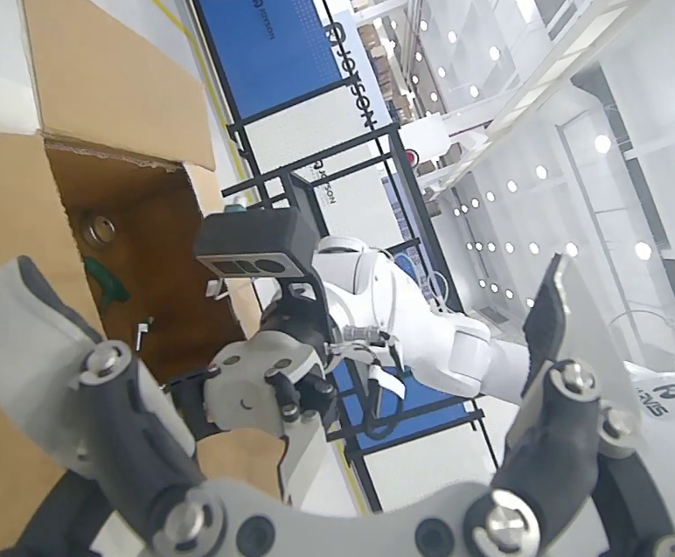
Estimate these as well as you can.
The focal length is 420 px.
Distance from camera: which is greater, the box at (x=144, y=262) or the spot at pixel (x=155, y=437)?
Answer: My answer is the box at (x=144, y=262).
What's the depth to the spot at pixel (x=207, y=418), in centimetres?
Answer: The spot at pixel (x=207, y=418) sits about 28.2 centimetres away.
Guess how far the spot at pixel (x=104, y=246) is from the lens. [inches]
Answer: I'd say 21.1 inches.
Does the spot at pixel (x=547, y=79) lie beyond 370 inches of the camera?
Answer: No.
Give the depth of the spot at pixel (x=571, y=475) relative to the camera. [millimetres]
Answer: Estimated at 66 millimetres.
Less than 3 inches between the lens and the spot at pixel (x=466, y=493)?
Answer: Yes.
